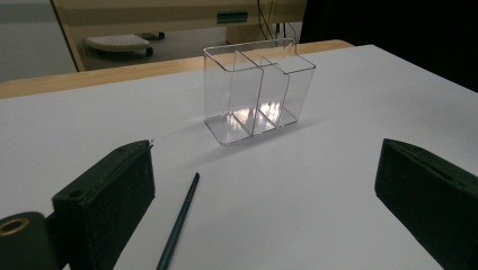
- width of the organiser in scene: 13.2 centimetres.
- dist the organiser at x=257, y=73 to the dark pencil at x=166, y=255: 18.8 centimetres.
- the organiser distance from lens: 25.4 centimetres.
